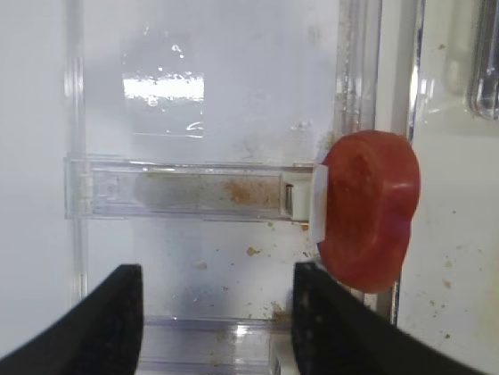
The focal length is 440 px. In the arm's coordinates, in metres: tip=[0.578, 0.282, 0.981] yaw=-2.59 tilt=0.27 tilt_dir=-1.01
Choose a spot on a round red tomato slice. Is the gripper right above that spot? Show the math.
Round red tomato slice: pixel (372, 192)
Where the gripper would land: (215, 212)
Gap right in the image ≈ 0.074 m
Gap up in the image ≈ 0.019 m
Image right, in the arm's axes = (cos(yaw), sin(yaw)) = (cos(-2.59), sin(-2.59)) = (-0.852, -0.524)
Image up, in the arm's axes = (-sin(yaw), cos(yaw)) = (0.524, -0.852)
Move = gap right × image right + gap up × image up = 0.074 × (-0.852, -0.524) + 0.019 × (0.524, -0.852) = (-0.053, -0.055) m
New position = tip + move = (0.578, 0.282) + (-0.053, -0.055) = (0.525, 0.227) m
Length of the move = √((-0.053)² + (-0.055)²) = 0.076 m
Lined up (within 0.02 m)? 0.076 ≥ 0.02, so no
